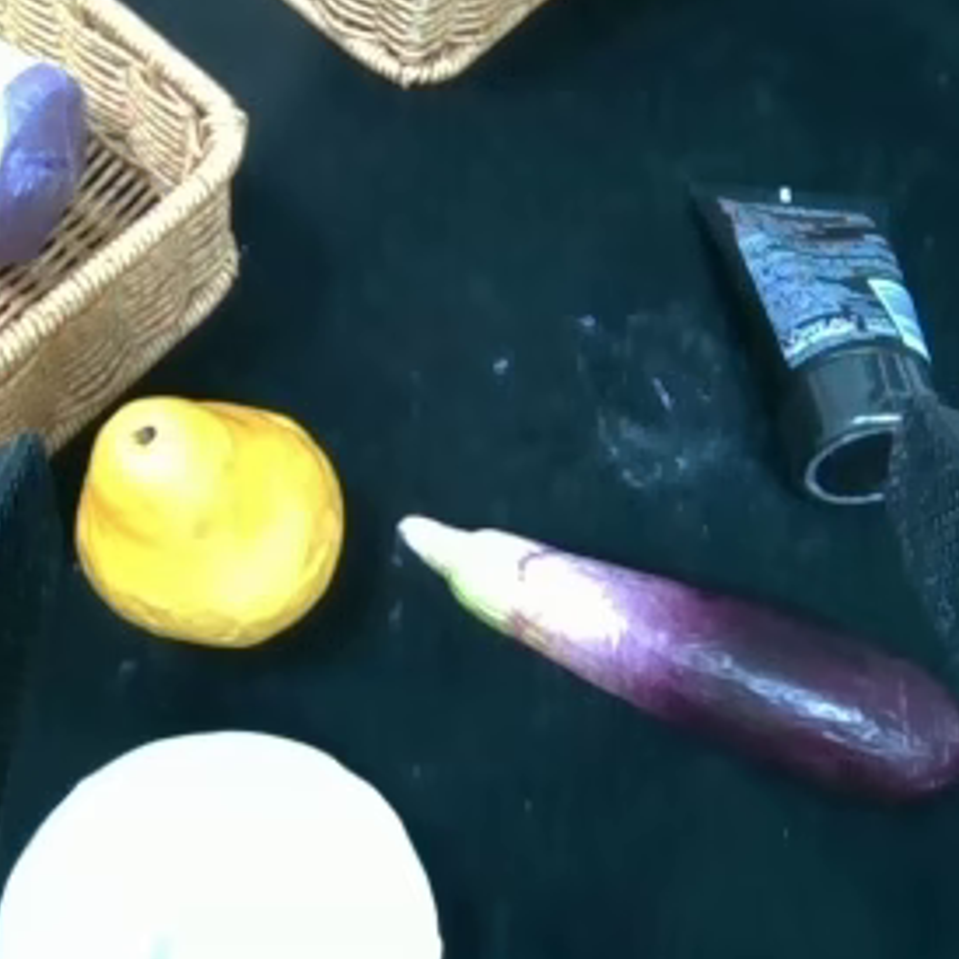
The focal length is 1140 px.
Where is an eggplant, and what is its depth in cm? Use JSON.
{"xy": [733, 670], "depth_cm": 31.2}
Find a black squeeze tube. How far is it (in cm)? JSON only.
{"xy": [817, 288], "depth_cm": 37.1}
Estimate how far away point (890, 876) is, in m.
0.328
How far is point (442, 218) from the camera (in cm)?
40.3
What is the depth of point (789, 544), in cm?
36.8
